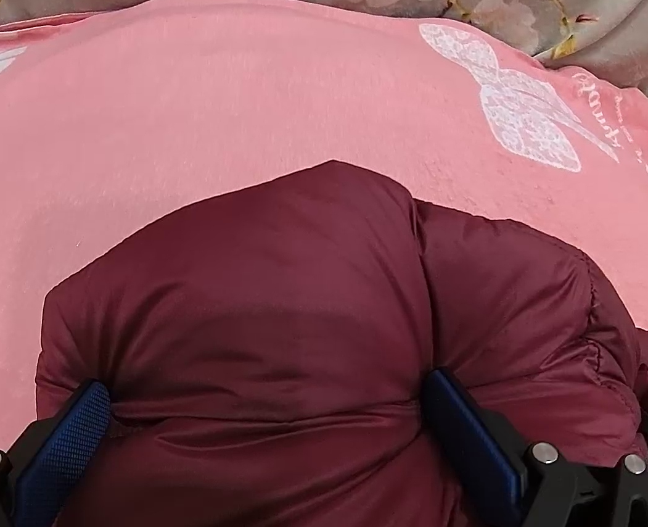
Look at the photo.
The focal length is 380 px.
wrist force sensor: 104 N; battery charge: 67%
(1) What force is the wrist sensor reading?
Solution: 104 N
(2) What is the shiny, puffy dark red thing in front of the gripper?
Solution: It looks like a padded, quilted garment, such as a puffer jacket.
(3) Estimate the real-world distance between the point at (307, 260) and the pink plush blanket at (201, 112).
Solution: ~195 millimetres
(4) For this image, determine the depth of the point at (396, 321).
Solution: About 107 millimetres from the camera.
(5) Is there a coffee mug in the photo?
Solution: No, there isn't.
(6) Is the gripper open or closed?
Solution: The gripper is open, with its two fingers spread apart.
(7) camera to the maroon quilted puffer jacket at (263, 310) distance pls
Solution: 94 millimetres or so.
